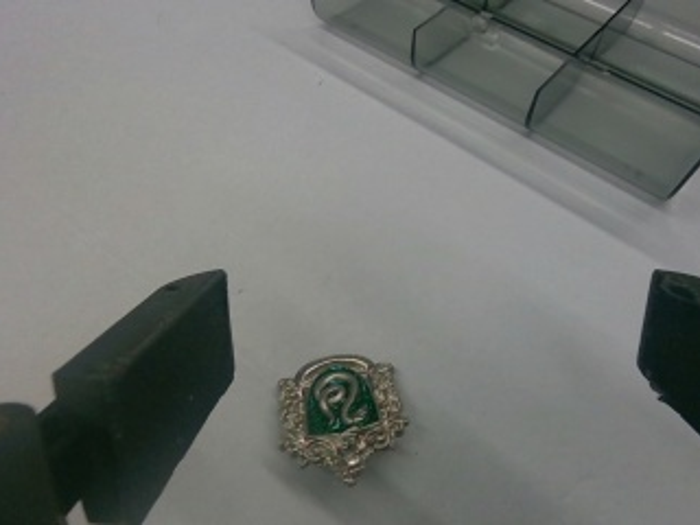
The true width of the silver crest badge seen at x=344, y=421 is 3.3 cm.
